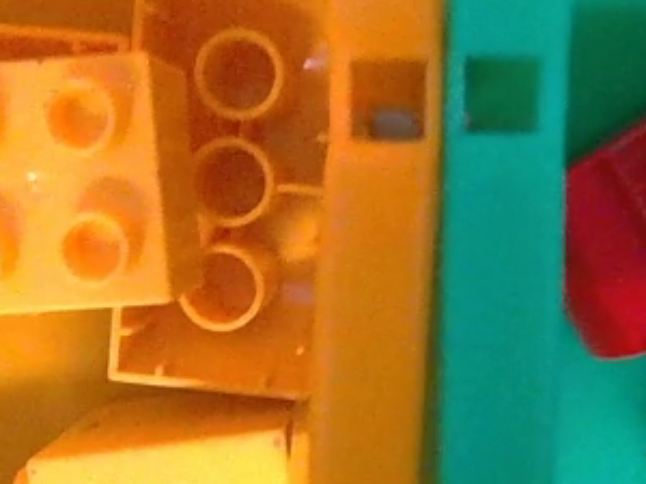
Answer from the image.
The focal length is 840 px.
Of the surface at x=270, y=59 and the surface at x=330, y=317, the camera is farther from the surface at x=270, y=59.
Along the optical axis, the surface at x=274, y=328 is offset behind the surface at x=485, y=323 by 6.0 centimeters.
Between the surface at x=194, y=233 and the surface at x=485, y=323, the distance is 6.2 centimeters.
